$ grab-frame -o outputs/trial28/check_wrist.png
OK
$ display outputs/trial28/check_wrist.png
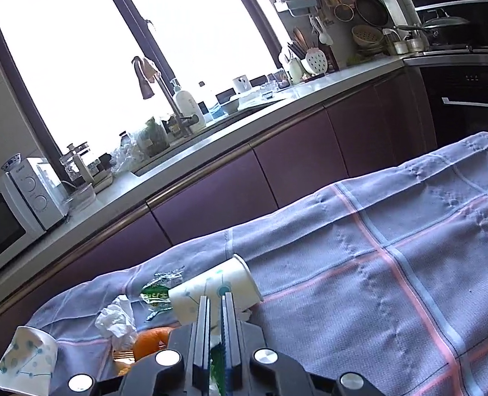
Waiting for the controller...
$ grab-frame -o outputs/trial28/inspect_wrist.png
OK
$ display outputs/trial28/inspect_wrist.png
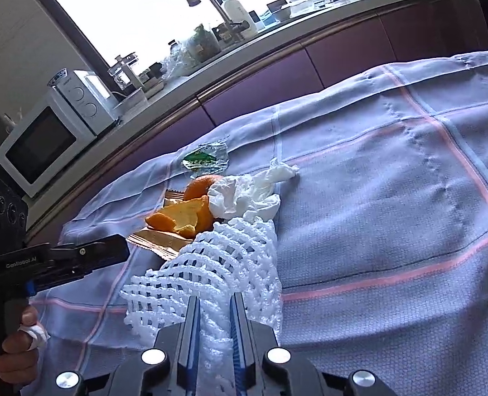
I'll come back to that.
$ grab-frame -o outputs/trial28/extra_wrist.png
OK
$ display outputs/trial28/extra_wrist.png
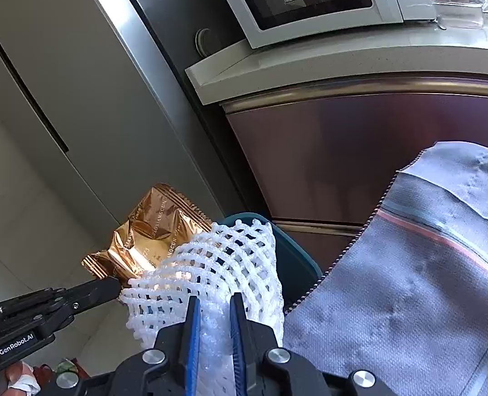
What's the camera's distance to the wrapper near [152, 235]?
21.2 centimeters
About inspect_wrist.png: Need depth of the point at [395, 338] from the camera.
10.3 centimeters
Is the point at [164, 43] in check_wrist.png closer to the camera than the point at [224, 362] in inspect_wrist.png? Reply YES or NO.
NO
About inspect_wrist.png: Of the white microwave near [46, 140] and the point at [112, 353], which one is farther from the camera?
The white microwave near [46, 140]
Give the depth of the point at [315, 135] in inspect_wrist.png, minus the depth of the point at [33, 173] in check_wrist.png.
-41.7 centimeters
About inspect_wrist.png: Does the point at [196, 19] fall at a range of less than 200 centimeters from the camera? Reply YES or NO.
YES
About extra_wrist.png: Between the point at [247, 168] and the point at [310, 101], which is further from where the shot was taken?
The point at [247, 168]
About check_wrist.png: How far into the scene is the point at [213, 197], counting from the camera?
77.1 centimeters
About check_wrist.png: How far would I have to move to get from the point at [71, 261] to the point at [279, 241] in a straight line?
57.1 centimeters
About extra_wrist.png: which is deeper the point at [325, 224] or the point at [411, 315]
The point at [325, 224]
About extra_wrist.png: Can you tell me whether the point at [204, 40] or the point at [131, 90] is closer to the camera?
The point at [131, 90]
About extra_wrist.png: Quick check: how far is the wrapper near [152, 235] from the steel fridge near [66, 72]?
55.0 centimeters
